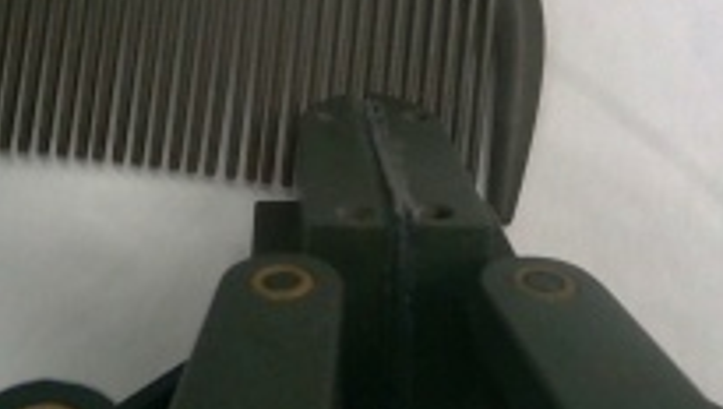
measured depth of pixel (710, 178) (centimetres) = 11.9
depth reading for pixel (403, 333) (centimetres) = 7.7
estimated depth of pixel (336, 160) (centimetres) = 8.6
pixel (618, 315) depth from viewpoint (centimetres) = 7.0
pixel (37, 343) camera range (centimetres) = 10.5
camera range to pixel (597, 118) (centimetres) = 11.7
